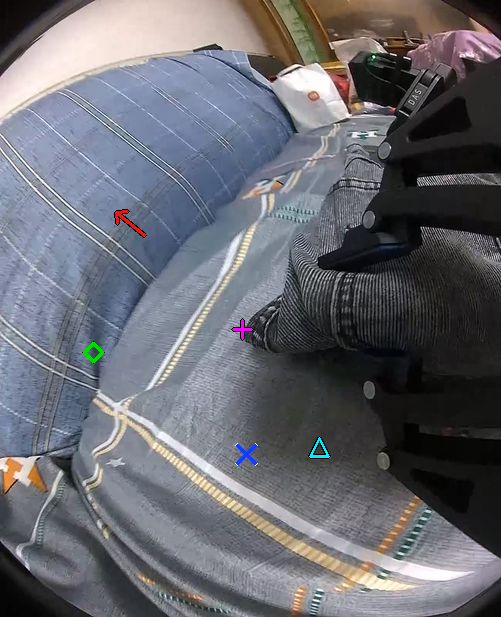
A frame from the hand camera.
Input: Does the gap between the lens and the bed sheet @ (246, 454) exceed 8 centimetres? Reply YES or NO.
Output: YES
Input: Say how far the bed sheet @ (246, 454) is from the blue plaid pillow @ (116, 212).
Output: 30.9 centimetres
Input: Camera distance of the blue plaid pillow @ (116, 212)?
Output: 24.8 centimetres
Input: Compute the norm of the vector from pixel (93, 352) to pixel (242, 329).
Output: 19.7 centimetres
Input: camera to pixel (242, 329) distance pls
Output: 17.0 centimetres
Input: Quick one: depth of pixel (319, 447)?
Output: 10.5 centimetres
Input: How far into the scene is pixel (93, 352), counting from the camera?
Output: 22.4 centimetres
